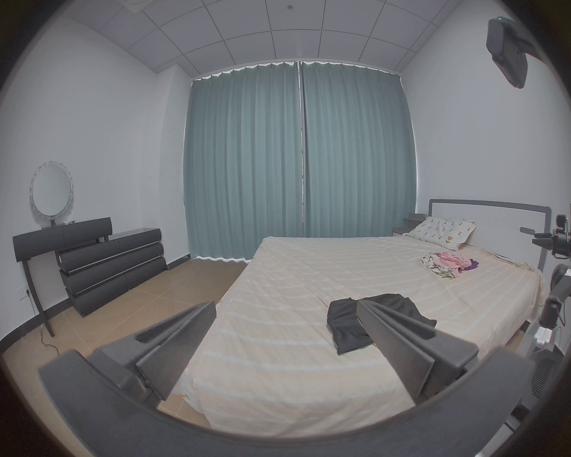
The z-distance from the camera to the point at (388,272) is seventy-two centimetres.
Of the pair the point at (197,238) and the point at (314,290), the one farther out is the point at (197,238).
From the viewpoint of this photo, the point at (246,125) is one hundred seventy-six centimetres away.
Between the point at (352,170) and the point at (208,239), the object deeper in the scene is the point at (208,239).
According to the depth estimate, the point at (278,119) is one hundred seventy-two centimetres from the camera.
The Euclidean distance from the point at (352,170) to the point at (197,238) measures two hundred thirty-one centimetres.
